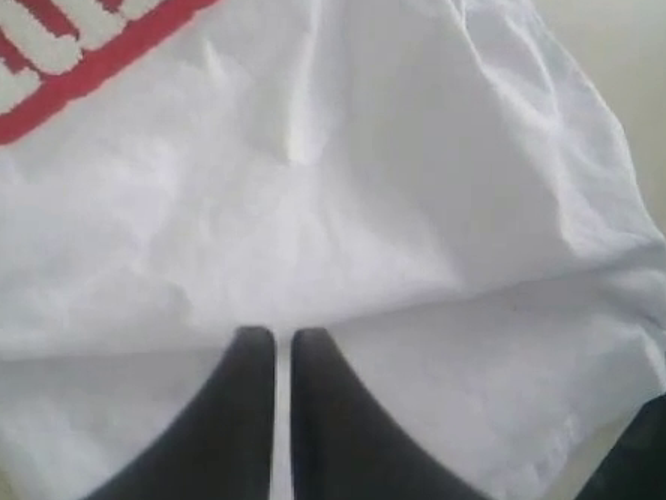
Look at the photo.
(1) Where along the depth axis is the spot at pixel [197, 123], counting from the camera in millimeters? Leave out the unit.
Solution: 334
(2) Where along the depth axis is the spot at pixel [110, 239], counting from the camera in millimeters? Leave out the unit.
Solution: 313
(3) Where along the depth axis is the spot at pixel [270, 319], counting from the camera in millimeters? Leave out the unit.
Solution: 343
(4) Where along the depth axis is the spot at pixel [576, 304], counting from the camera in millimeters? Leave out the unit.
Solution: 465
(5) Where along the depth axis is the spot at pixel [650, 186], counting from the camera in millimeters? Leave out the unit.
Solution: 515
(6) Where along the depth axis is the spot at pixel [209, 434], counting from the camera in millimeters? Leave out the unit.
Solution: 90
